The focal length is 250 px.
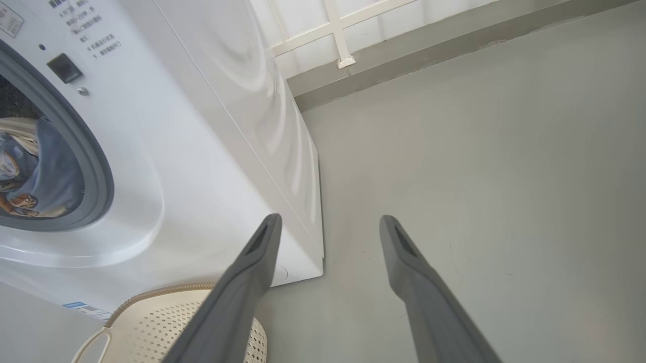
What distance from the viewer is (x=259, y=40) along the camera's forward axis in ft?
1.587

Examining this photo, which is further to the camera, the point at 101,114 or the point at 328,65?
the point at 328,65

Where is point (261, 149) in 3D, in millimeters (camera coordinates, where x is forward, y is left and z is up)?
(343, 83, 44)

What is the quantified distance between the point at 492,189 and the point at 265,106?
1.494 feet

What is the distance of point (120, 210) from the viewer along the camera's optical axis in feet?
1.124

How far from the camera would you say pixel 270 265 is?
86 millimetres

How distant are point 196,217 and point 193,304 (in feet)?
0.718

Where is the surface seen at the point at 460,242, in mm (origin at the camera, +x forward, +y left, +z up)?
(434, -242, -107)

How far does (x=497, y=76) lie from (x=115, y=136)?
0.920 m

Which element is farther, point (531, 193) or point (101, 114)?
point (531, 193)

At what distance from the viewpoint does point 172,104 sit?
22.6 cm

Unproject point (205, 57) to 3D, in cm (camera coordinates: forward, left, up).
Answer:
(26.8, 12.6, 13.5)

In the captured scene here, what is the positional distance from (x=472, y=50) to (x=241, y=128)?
0.958m

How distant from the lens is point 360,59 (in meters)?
1.002

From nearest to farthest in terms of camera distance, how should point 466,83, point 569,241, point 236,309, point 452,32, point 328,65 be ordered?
point 236,309, point 569,241, point 466,83, point 452,32, point 328,65

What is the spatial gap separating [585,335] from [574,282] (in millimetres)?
70

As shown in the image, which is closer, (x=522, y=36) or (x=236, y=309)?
(x=236, y=309)

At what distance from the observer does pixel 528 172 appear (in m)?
0.478

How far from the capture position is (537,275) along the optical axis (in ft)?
1.174

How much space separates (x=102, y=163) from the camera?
0.289 metres

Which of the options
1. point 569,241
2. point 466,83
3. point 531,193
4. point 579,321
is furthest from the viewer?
point 466,83

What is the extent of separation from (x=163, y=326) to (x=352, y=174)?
0.527 metres

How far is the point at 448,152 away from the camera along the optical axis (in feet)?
1.942
